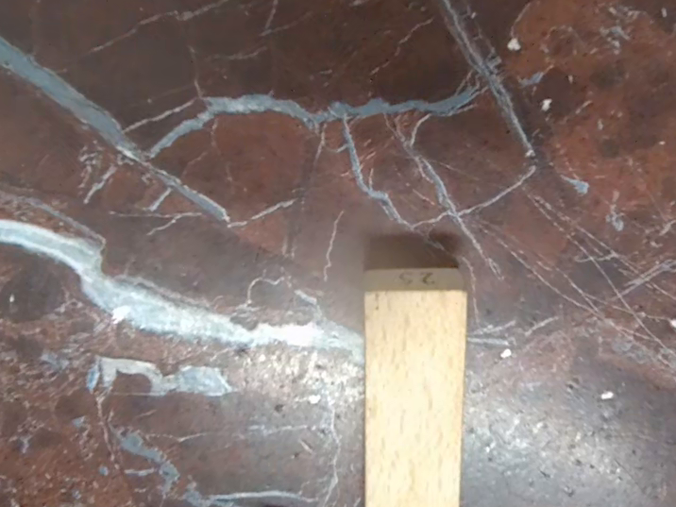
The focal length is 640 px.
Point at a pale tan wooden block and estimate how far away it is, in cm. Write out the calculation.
Pixel: (414, 298)
Edge pixels: (365, 420), (461, 421)
Size in the image = sqrt((461 - 365)^2 + (421 - 420)^2) = 96 px
Real size: about 2.4 cm
Distance = focal length * real size / size in the image = 640 * 2.4 / 96 = 16.0 cm
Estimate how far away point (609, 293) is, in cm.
16.6
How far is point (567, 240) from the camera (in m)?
0.162
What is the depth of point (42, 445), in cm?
17.1
